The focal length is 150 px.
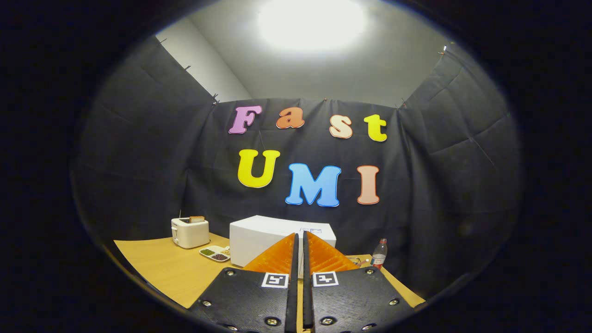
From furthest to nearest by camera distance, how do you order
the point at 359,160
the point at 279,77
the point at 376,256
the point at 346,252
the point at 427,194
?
the point at 279,77, the point at 359,160, the point at 346,252, the point at 427,194, the point at 376,256

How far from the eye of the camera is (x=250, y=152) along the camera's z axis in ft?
3.428

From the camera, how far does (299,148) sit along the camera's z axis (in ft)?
3.371

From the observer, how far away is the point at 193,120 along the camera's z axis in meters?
0.975

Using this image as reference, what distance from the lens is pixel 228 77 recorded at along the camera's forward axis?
67.35 inches

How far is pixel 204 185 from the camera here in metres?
0.974

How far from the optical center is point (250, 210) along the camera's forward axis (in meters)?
0.926

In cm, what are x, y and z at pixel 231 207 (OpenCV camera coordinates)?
(-47.7, 27.8, 93.5)

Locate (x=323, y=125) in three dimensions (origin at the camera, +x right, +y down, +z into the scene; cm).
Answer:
(17.2, -40.0, 107.1)

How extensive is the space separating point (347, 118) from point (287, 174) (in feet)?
2.264

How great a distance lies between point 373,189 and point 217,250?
100.2 cm

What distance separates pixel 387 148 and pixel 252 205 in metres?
1.052

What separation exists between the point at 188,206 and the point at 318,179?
103.1 cm

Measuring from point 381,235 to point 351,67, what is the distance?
238.7cm

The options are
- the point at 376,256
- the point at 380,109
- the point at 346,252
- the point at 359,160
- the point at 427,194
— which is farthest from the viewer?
the point at 380,109

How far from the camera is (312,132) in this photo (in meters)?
1.056

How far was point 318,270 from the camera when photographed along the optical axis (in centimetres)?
7.8

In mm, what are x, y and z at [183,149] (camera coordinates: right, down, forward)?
(-931, -208, 932)

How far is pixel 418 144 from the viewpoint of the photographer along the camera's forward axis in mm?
786

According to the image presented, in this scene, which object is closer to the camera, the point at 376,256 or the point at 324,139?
the point at 376,256

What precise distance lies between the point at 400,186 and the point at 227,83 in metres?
2.594

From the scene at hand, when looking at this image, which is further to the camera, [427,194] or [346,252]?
[346,252]

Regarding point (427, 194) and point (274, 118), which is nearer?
point (427, 194)
